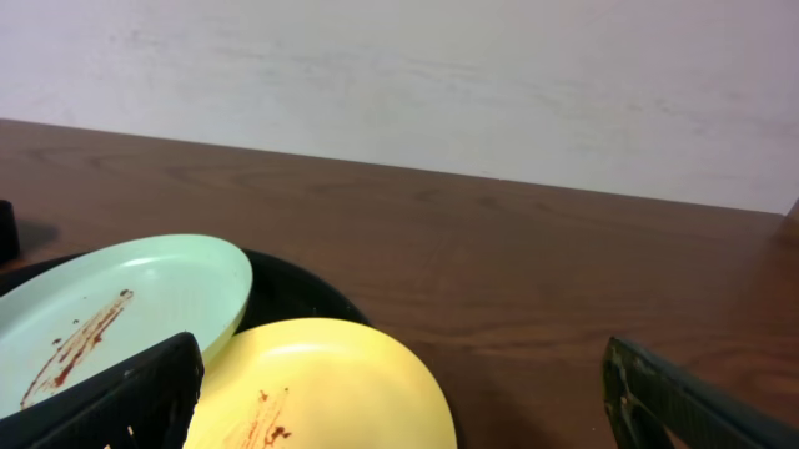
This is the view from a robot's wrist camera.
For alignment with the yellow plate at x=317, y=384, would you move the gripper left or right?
left
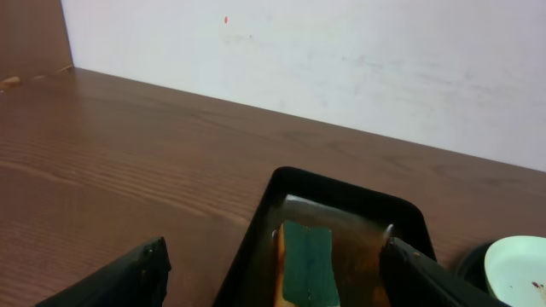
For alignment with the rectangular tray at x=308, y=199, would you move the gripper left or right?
right
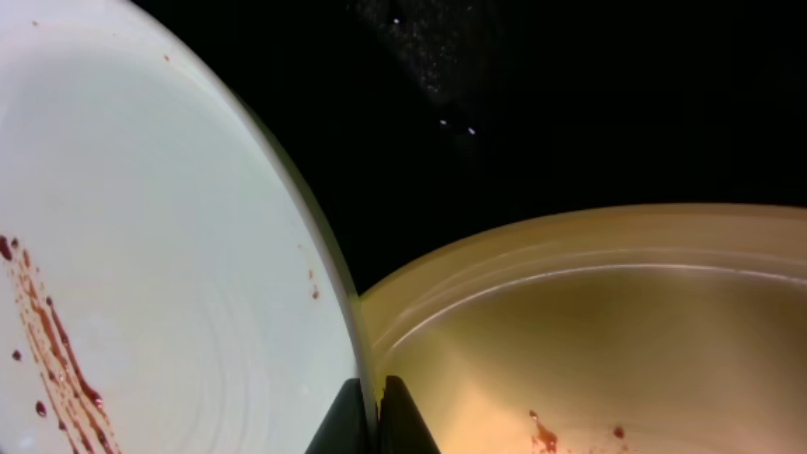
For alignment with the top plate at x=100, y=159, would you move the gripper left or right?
left
